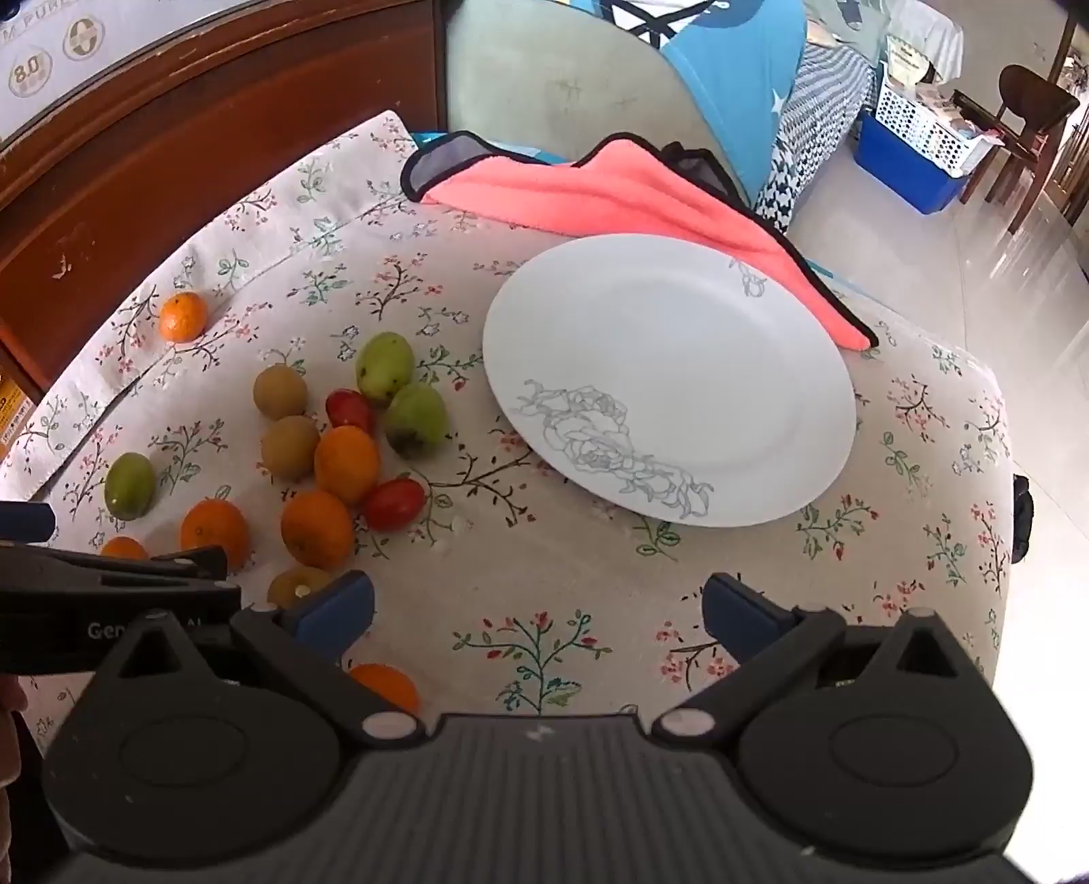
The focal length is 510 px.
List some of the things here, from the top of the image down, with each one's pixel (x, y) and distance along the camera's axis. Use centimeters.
blue plastic basket: [880, 151], 115.4 cm
pink cloth: [624, 188], 31.1 cm
orange fruit: [184, 317], 25.2 cm
green fruit: [386, 364], 23.0 cm
white plate: [672, 380], 25.7 cm
brown round fruit: [279, 392], 22.3 cm
red tomato: [343, 406], 22.2 cm
green fruit: [416, 420], 21.3 cm
brown round fruit: [288, 447], 20.7 cm
orange fruit: [346, 464], 19.7 cm
green fruit: [130, 482], 19.2 cm
red tomato: [394, 504], 20.1 cm
orange fruit: [212, 521], 18.1 cm
orange fruit: [318, 530], 18.3 cm
orange fruit: [121, 547], 17.1 cm
brown round fruit: [294, 584], 17.0 cm
orange fruit: [391, 684], 16.1 cm

